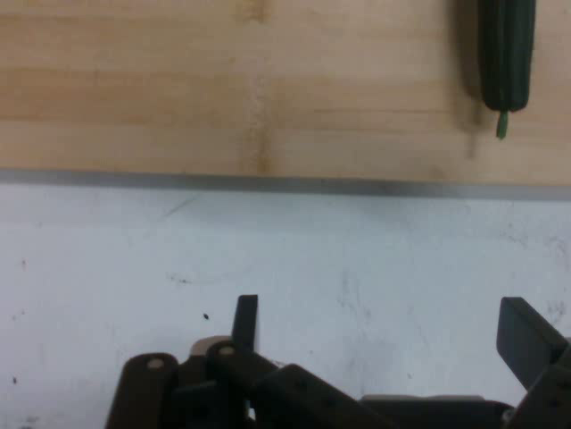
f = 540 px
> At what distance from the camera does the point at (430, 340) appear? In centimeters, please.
Around 27.6 centimeters.
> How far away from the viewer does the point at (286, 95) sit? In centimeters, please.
I'd estimate 24.9 centimeters.
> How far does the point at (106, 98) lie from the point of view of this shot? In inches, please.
Around 9.8 inches.
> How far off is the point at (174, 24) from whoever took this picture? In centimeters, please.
The camera is 24.6 centimeters from the point at (174, 24).
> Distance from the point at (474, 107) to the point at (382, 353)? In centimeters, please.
It comes to 12.9 centimeters.
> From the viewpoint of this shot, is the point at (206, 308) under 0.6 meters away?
Yes
